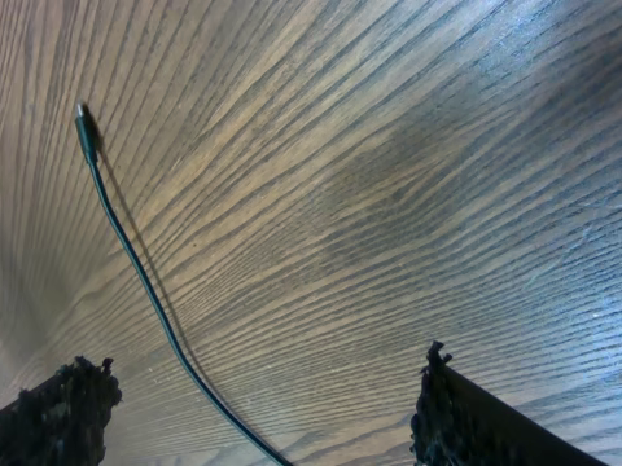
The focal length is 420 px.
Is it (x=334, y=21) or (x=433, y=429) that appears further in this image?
(x=334, y=21)

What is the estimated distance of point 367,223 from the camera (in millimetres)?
172

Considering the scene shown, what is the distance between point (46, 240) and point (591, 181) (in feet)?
1.139

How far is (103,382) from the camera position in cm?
8.6

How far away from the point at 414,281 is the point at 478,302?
0.024m

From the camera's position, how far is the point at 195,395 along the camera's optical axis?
0.298 meters

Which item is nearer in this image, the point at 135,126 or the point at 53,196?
the point at 135,126

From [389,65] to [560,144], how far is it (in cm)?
5.7

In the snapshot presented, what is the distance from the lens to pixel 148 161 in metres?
0.218

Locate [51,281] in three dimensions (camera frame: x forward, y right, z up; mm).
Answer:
(343, -225, -42)

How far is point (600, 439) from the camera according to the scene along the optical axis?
164mm

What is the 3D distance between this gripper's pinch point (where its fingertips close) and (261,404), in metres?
0.184

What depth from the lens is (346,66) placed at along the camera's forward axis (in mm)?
149

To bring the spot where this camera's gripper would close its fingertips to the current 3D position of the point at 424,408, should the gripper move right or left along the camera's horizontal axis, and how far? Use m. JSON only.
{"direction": "right", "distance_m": 0.035}

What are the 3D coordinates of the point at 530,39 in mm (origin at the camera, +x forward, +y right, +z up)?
(122, 60, 54)

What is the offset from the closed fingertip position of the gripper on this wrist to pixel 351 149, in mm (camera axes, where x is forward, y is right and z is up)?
(67, 25, 66)

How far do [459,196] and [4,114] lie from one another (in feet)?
0.974

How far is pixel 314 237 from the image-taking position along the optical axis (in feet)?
0.614

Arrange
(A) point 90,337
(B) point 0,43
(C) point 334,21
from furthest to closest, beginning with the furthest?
(A) point 90,337 → (B) point 0,43 → (C) point 334,21

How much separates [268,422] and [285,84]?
207 millimetres

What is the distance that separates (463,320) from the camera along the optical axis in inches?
6.68

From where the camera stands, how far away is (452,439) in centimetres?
8.2

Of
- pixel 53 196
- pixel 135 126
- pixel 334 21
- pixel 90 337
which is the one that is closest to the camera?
pixel 334 21

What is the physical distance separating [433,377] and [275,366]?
0.161 m

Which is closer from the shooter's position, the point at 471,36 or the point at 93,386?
the point at 93,386

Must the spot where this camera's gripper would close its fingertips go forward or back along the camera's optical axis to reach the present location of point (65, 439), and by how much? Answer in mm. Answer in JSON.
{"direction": "back", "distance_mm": 24}

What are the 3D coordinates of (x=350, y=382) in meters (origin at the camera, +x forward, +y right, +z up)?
(0.215, 0.019, -0.075)
